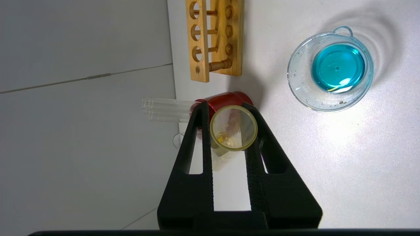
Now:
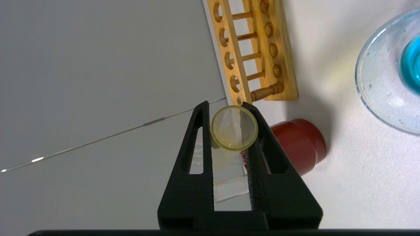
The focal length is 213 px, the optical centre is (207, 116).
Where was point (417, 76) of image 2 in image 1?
[319, 73]
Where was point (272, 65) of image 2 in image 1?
[225, 43]
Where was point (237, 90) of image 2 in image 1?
[197, 60]
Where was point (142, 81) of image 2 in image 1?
[90, 30]
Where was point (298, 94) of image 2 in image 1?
[241, 71]
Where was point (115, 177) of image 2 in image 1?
[49, 130]
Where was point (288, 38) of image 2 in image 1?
[243, 24]
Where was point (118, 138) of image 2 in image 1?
[56, 89]
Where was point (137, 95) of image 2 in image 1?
[82, 45]
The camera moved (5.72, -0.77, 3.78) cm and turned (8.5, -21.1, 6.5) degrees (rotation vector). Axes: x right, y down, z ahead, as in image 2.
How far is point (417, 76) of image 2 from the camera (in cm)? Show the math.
In image 1: (319, 73)
Lens distortion: small
Without the rotation = (319, 73) rotated by (-8.5, 21.1, -6.5) degrees = (438, 75)
Shift in x = 438 - 417 = 21 px
Pixels from centre = 438 - 207 = 231 px
Depth = (focal length * move right - pixels from centre * move ahead) / shift = (213 * 5.72 - 231 * 3.78) / 21 = (1218.36 - 873.18) / 21 = 345.18 / 21 = 16.4 cm
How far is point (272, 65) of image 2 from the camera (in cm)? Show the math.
In image 1: (225, 43)
Lens distortion: small
Without the rotation = (225, 43) rotated by (-8.5, 21.1, -6.5) degrees = (300, 66)
Shift in x = 300 - 272 = 28 px
Pixels from centre = 300 - 207 = 93 px
Depth = (focal length * move right - pixels from centre * move ahead) / shift = (213 * 5.72 - 93 * 3.78) / 28 = (1218.36 - 351.54) / 28 = 866.82 / 28 = 31.0 cm
